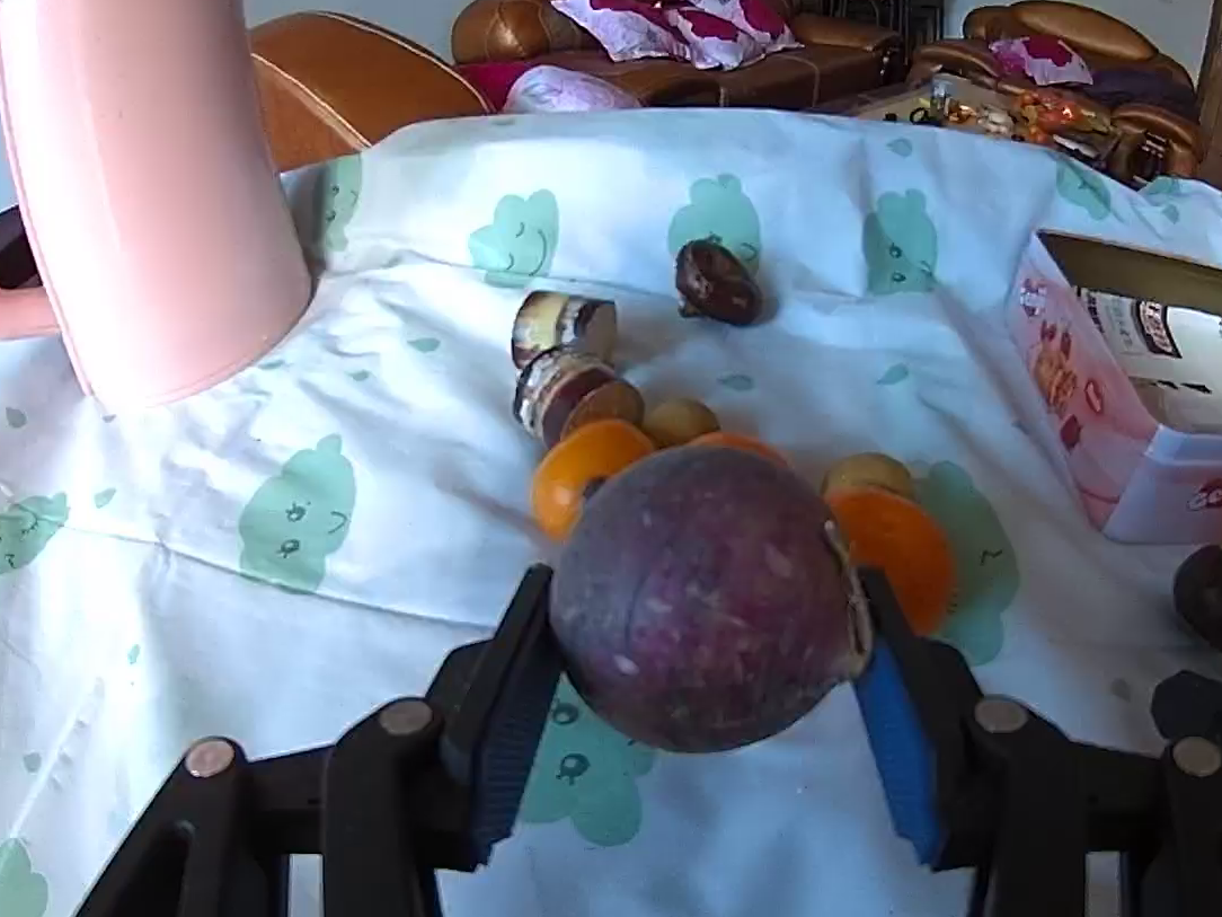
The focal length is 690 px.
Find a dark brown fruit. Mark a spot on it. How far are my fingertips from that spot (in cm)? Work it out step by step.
Where the fingertips would meet: pixel (701, 589), depth ≈ 13.1 cm
Dark brown fruit: pixel (713, 282), depth ≈ 28.2 cm
Ahead = object depth − fingertip depth = 28.2 − 13.1 = 15.1 cm
Right of the fingertips ≈ 0.5 cm
Down from the fingertips ≈ -8.7 cm
Straight-line distance = √(ahead² + right² + down²) = √(15.1² + 0.5² + (-8.7)²) = 17.4 cm
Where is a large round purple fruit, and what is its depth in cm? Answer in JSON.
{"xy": [707, 607], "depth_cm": 8.8}
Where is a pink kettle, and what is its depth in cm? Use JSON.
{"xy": [124, 261], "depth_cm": 21.0}
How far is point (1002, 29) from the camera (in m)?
3.189
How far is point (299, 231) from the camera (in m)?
0.338
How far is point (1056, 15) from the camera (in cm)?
303.2
